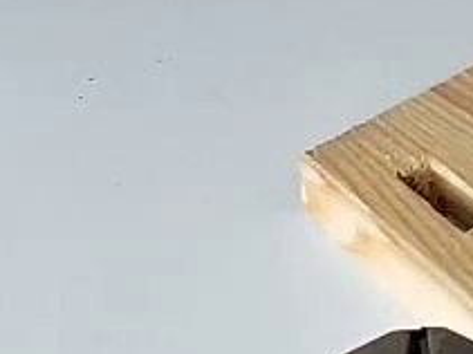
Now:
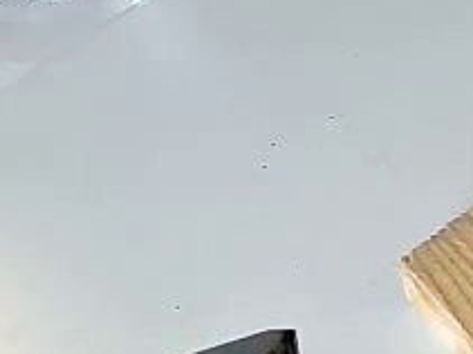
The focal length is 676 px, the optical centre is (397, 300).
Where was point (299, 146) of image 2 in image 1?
[129, 82]
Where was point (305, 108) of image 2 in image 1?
[135, 51]
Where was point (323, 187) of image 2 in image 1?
[159, 117]
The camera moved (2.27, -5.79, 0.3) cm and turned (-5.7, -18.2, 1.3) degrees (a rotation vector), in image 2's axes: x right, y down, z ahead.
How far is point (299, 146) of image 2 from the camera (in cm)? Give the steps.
Same point in image 1: (129, 82)
Lens distortion: small
Corrected for the turn = (129, 82) rotated by (5.7, 18.2, -1.3) degrees = (346, 27)
Parallax in y = 27 - 146 = -119 px
Pixels from centre = 27 - 300 = -273 px
Depth = (focal length * move down - pixels from centre * move ahead) / parallax = (676 * (-5.79) - (-273) * 0.3) / (-119) = (-3914.04 - (-81.9)) / (-119) = -3832.14 / (-119) = 32.2 cm
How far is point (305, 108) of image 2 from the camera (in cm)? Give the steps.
Same point in image 1: (135, 51)
Lens distortion: small
Corrected for the turn = (135, 51) rotated by (5.7, 18.2, -1.3) degrees = (350, -5)
Parallax in y = -5 - 108 = -113 px
Pixels from centre = -5 - 300 = -305 px
Depth = (focal length * move down - pixels from centre * move ahead) / parallax = (676 * (-5.79) - (-305) * 0.3) / (-113) = (-3914.04 - (-91.5)) / (-113) = -3822.54 / (-113) = 33.8 cm
